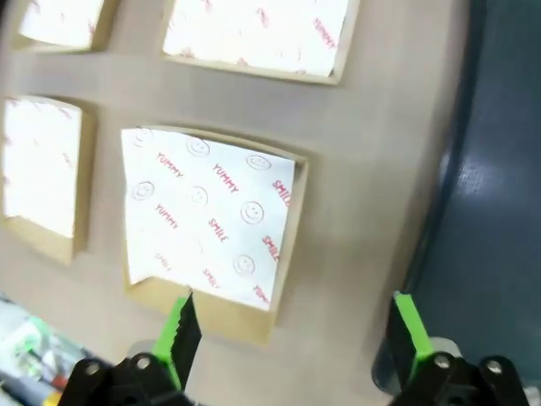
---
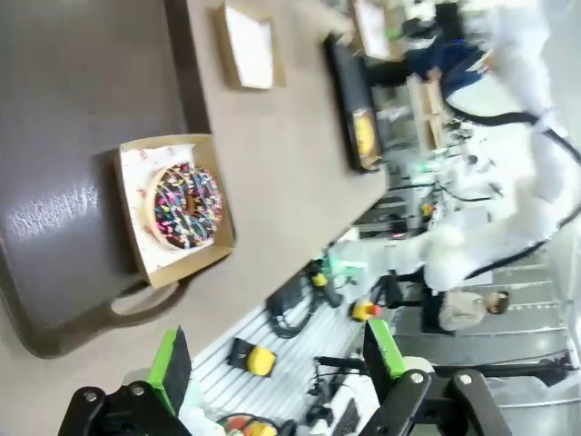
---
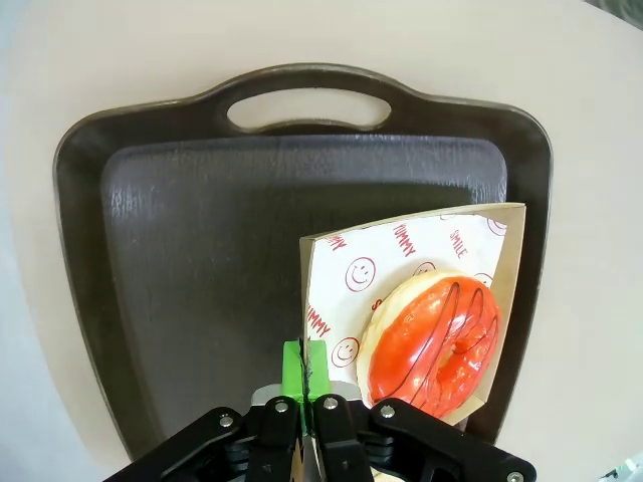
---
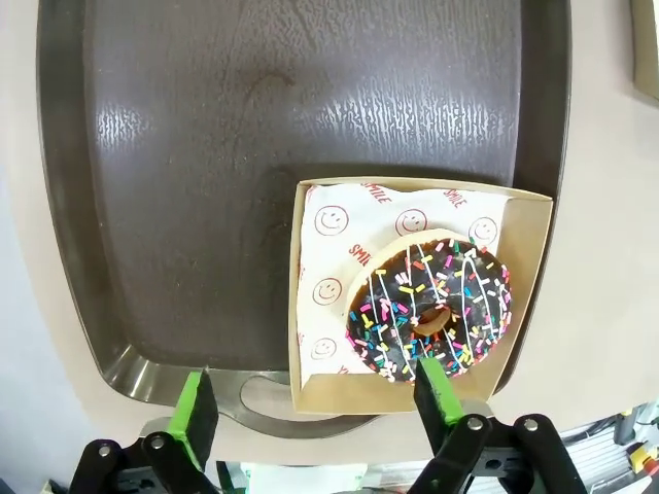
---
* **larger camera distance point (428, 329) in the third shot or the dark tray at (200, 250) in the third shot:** The dark tray at (200, 250) in the third shot.
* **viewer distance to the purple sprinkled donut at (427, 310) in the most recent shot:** 18.7 cm.
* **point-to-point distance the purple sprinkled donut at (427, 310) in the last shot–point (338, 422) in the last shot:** 10.6 cm.
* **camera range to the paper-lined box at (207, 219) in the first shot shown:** 26.7 cm.
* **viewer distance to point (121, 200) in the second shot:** 30.7 cm.
